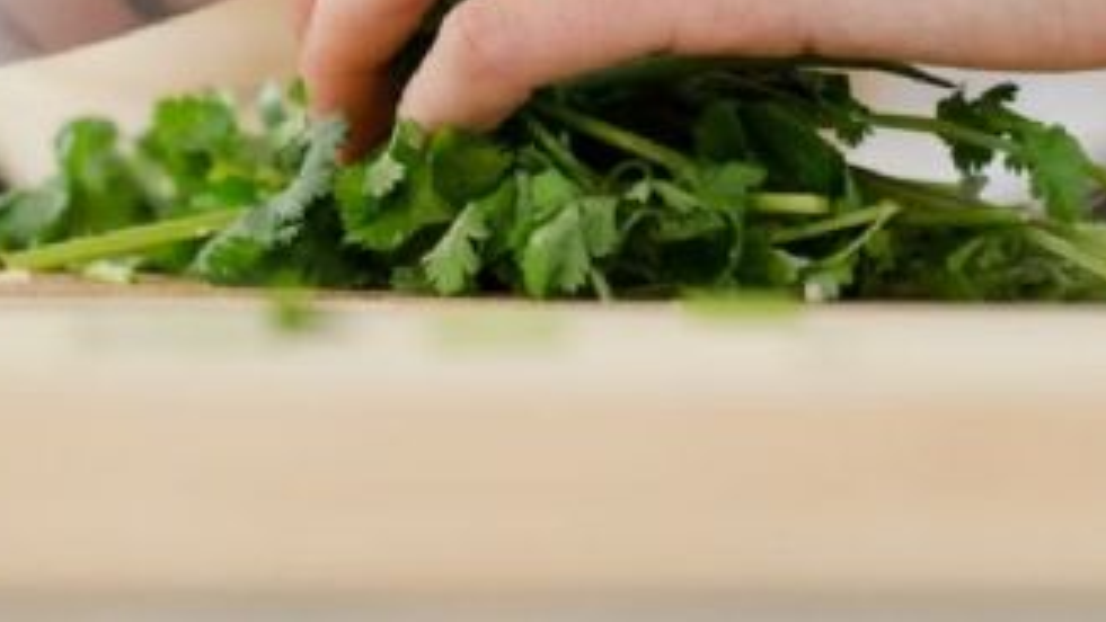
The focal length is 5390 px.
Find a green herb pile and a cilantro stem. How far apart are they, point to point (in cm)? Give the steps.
Green herb pile: pixel (603, 201), depth ≈ 92.5 cm
Cilantro stem: pixel (123, 241), depth ≈ 99.0 cm
Gap across the image ≈ 8.4 cm
Depth gap = 99.0 − 92.5 = 6.5 cm
Distance = √(gap across the image² + depth gap²) = √(8.4² + 6.5²) = 10.6 cm
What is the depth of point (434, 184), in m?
0.950
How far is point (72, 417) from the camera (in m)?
0.685
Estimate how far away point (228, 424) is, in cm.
68.8
